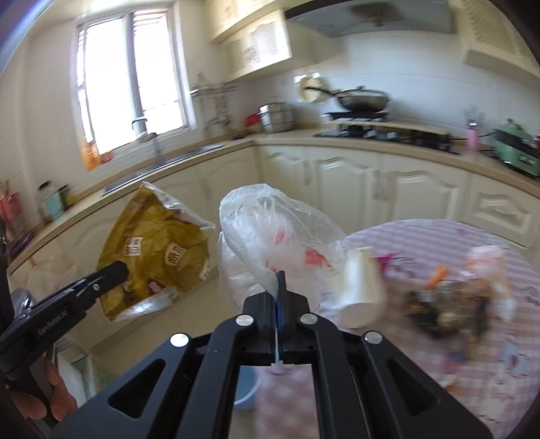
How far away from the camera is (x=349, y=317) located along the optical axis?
0.673 feet

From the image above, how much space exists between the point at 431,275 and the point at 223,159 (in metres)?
1.15

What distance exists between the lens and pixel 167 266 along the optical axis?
0.17 meters

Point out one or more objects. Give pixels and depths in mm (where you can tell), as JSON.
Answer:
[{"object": "pink checked cloth", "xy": [439, 236], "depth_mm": 311}, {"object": "wok", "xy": [365, 99], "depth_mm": 860}, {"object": "crumpled clear plastic bag", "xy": [270, 236]}, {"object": "white paper cup", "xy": [361, 287], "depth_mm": 200}, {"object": "blue bin", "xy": [246, 388]}]

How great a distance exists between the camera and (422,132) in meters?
0.78

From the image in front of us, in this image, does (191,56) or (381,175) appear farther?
(191,56)

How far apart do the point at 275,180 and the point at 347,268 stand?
3.748 feet

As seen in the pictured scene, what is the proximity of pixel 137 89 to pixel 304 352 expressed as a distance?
6.032ft

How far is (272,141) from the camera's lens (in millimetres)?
1157

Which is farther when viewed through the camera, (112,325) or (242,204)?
(112,325)

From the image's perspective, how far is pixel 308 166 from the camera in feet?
3.50

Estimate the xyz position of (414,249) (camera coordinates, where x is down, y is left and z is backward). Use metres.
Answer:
(0.040, -0.250, -0.301)

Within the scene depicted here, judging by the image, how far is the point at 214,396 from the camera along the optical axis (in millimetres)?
41

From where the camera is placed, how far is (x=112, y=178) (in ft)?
3.76

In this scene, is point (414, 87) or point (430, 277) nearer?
point (430, 277)

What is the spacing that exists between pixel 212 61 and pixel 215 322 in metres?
2.01

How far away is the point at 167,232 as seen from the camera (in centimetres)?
16.8

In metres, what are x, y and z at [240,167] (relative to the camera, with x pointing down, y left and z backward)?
(-0.363, 0.199, -1.249)
